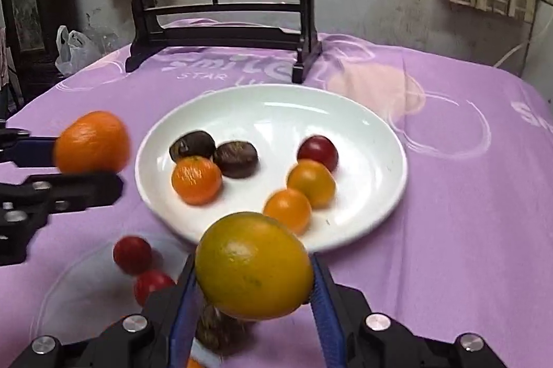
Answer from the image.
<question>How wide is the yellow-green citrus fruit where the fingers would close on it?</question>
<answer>4 cm</answer>
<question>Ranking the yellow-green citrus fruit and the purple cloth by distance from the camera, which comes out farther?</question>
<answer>The purple cloth</answer>
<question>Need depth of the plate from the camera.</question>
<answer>32 cm</answer>
